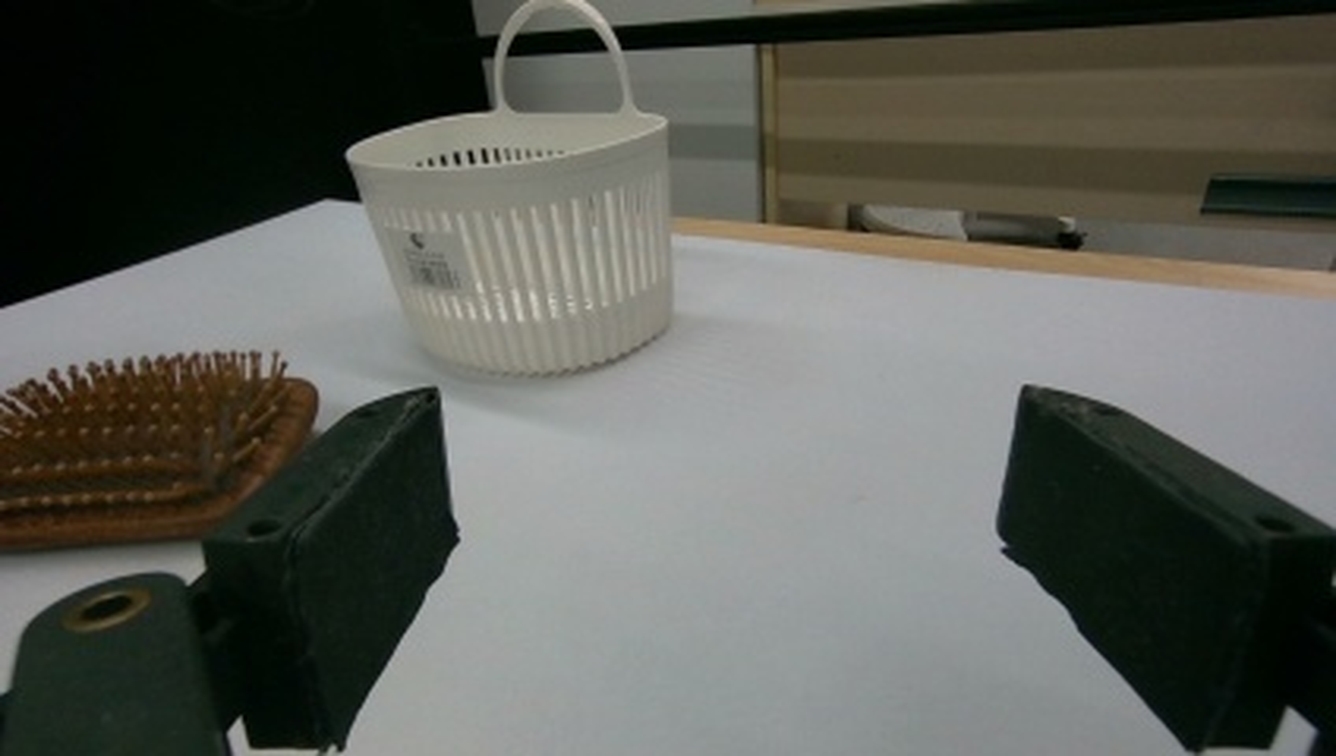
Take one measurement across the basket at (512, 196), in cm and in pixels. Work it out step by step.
Real size ≈ 13.7 cm
Opposite edges: (383, 249), (667, 144)
Apparent size = sqrt((667 - 383)^2 + (249 - 144)^2) = 303 px
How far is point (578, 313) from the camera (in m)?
0.303
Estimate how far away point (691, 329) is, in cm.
35.4
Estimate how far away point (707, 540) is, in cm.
22.0
